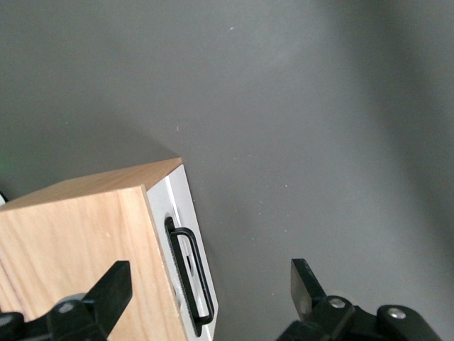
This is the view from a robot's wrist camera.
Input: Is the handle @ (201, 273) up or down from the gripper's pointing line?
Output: down
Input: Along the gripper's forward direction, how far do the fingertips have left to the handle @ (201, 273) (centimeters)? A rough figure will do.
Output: 26
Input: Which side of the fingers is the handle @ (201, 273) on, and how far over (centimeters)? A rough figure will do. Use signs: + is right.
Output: -3
